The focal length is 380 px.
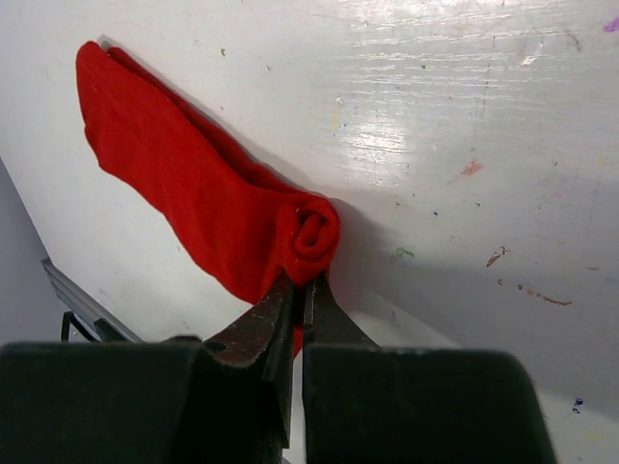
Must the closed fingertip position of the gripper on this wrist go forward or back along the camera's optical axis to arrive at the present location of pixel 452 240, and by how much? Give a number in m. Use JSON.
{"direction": "back", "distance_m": 0.032}

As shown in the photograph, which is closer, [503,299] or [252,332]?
[252,332]

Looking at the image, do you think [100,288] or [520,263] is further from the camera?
[100,288]

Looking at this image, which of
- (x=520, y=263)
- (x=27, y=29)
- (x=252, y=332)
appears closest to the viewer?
(x=252, y=332)

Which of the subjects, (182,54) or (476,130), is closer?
(476,130)

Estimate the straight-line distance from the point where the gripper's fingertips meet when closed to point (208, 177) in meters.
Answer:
0.06

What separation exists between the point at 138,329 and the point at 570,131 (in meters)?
0.43

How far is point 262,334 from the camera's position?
0.08 metres

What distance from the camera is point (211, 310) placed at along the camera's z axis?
25.9 centimetres

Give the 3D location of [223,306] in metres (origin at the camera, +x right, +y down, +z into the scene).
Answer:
(-0.060, 0.049, 0.243)

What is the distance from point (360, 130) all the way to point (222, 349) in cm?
8.0

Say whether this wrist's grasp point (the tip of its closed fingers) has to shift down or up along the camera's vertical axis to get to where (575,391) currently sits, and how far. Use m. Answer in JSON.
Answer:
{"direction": "down", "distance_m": 0.030}

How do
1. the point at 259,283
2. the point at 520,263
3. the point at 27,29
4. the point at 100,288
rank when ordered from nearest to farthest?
the point at 520,263 → the point at 259,283 → the point at 27,29 → the point at 100,288

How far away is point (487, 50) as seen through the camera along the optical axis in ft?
0.29

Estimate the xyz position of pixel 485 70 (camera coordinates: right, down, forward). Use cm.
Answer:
(4.1, -3.9, 9.2)

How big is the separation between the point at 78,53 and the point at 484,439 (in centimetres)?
25.2

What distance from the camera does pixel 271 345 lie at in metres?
0.08

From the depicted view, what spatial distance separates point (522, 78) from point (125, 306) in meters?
0.42

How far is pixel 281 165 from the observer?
15.2cm

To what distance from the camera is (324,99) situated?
12.5 centimetres

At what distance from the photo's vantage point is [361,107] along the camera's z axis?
11.8cm

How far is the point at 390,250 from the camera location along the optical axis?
13.5cm

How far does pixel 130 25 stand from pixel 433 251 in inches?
6.83

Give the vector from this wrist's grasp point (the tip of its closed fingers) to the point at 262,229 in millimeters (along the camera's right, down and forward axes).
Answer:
(-18, -19, 11)

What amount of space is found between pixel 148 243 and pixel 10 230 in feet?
1.42

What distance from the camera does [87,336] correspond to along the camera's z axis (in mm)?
567

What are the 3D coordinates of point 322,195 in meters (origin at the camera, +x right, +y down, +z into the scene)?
(0.002, -0.013, 0.145)
